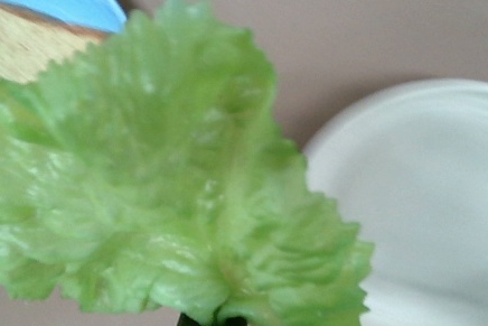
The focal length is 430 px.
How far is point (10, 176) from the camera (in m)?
0.124
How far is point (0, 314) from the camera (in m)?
0.433
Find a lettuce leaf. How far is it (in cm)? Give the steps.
Pixel: (148, 187)
Edges: (138, 312), (199, 3)
Size in the image = sqrt((199 - 138)^2 + (312 - 3)^2) = 315 px
Physical size ≈ 9.1 cm
Depth = focal length * physical size / size in the image = 430 * 9.1 / 315 = 12.4 cm
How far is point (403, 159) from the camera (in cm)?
29.4
